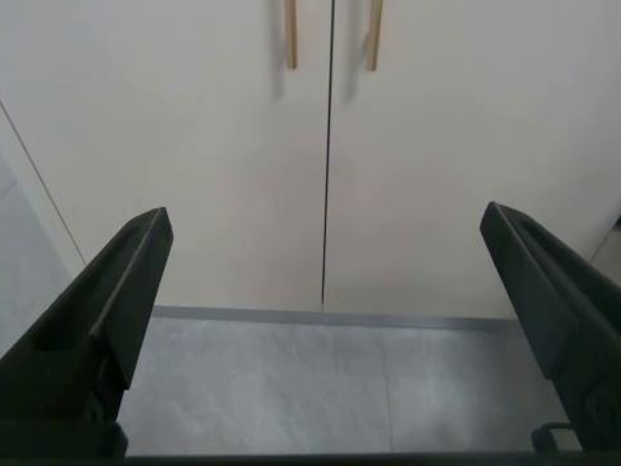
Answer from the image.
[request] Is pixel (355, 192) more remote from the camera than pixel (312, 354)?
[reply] Nope.
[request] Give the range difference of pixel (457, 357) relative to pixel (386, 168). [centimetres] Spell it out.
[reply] Twenty-eight centimetres.
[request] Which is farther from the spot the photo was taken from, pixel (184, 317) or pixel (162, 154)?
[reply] Pixel (184, 317).
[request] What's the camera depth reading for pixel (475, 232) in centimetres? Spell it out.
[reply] Sixty-five centimetres.
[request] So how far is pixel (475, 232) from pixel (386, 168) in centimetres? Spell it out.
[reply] Nineteen centimetres.
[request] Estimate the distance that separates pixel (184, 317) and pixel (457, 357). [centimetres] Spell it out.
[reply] Fifty-eight centimetres.
